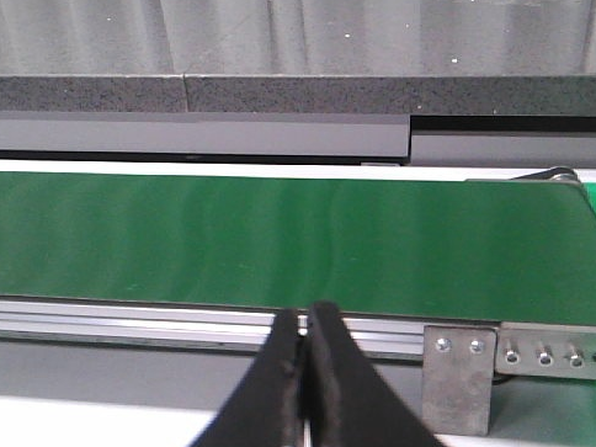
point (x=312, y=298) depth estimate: 32 centimeters
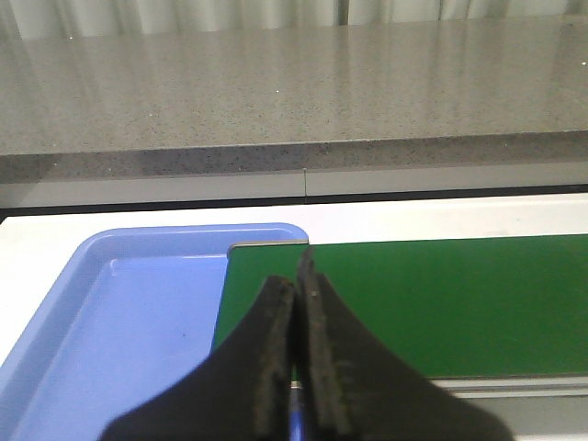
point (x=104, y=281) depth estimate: 50 centimeters
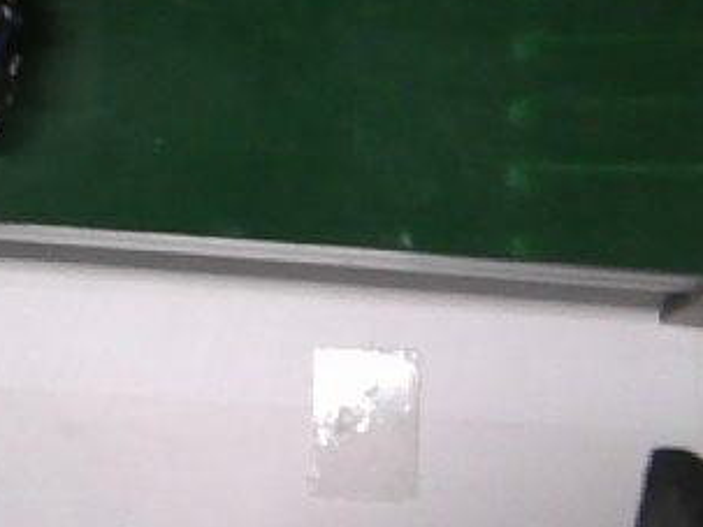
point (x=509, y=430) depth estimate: 32 centimeters
